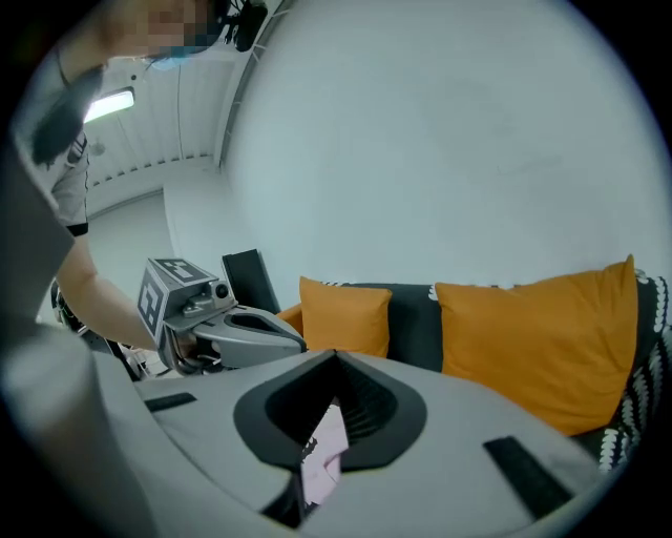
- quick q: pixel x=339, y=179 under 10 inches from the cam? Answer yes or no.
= No.
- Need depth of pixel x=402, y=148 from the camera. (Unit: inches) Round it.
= 17
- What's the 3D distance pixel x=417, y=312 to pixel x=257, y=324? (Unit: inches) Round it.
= 18
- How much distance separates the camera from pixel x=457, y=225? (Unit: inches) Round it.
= 15
